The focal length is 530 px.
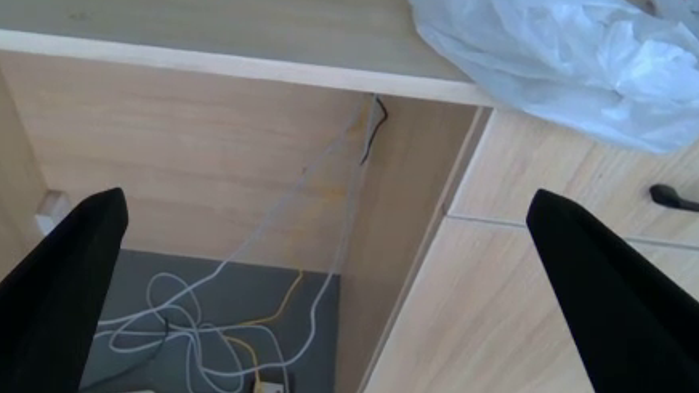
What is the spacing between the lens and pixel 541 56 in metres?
0.36

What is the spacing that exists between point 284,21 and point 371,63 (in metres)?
0.09

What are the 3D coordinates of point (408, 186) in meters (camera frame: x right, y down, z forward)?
(0.071, -0.011, 0.685)

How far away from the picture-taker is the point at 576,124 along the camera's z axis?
1.256 feet

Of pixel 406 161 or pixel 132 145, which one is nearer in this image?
pixel 406 161

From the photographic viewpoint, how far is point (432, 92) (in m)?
0.42

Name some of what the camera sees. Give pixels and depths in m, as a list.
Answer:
- bag (582,24): 0.351 m

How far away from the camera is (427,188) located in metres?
0.58

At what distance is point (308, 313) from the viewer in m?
1.29

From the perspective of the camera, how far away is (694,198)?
1.644ft

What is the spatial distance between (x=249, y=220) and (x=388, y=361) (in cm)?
60.2

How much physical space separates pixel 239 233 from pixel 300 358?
0.33m

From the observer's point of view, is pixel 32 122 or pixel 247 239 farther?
pixel 247 239

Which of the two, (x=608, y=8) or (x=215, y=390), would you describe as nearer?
(x=608, y=8)

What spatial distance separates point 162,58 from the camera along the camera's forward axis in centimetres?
39.6

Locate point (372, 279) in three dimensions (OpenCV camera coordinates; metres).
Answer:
(0.034, 0.135, 0.857)

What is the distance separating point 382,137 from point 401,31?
47.1cm

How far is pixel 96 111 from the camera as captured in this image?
1007 mm
